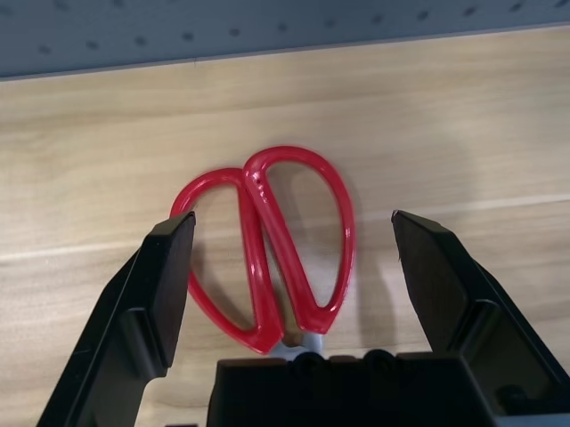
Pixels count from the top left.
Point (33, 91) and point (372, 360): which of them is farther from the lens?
The more distant is point (33, 91).
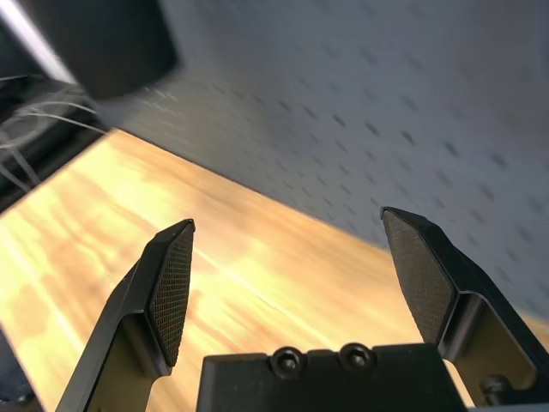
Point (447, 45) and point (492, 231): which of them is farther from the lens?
The more distant is point (492, 231).
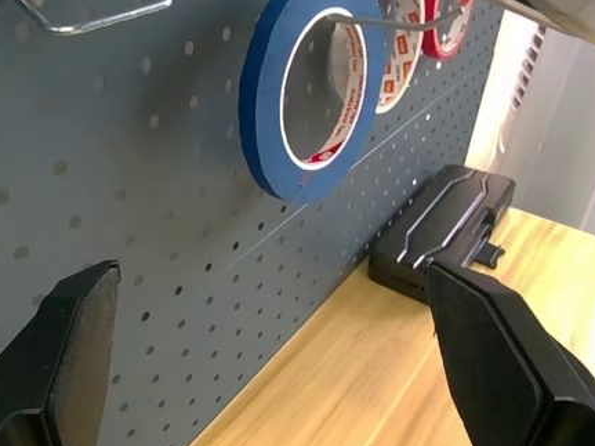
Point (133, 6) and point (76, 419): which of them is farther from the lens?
The more distant is point (133, 6).
